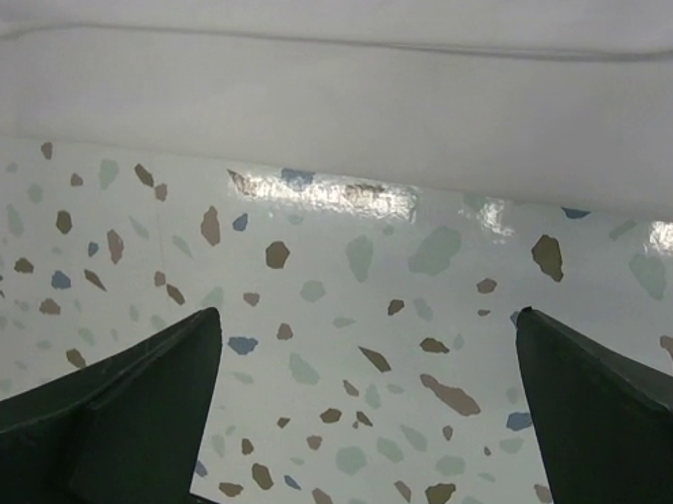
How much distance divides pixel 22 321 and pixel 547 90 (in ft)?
1.183

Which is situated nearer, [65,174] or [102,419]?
[102,419]

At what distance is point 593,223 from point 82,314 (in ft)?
0.986

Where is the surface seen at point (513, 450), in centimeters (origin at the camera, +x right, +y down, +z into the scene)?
(8.2, 9.2, 24.1)

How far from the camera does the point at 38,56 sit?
29.0 cm

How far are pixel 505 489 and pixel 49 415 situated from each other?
0.230 m

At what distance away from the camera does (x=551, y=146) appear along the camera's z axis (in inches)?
7.61

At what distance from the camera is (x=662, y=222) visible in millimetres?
184

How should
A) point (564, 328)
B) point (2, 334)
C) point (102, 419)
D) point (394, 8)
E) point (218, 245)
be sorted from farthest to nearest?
point (2, 334) > point (218, 245) > point (394, 8) > point (564, 328) > point (102, 419)

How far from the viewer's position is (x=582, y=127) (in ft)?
0.613

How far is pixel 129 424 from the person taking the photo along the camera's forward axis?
9.5 centimetres

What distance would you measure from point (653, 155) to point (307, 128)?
13.7cm

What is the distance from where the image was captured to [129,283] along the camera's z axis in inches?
12.46

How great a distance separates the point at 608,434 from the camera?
8.8 cm

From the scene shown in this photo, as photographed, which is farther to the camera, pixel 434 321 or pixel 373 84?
pixel 434 321

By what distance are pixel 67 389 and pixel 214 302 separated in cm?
20.2

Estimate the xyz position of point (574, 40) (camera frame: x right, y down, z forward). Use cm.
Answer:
(8.2, -7.4, 17.9)

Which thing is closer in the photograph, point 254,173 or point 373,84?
point 373,84

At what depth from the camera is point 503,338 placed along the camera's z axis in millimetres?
226

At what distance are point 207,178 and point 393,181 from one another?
0.097 meters

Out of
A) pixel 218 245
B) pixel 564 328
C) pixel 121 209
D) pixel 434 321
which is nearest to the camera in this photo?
pixel 564 328

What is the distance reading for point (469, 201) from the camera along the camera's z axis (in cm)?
21.4

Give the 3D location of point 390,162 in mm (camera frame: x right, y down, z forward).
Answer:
(23, -37, 223)
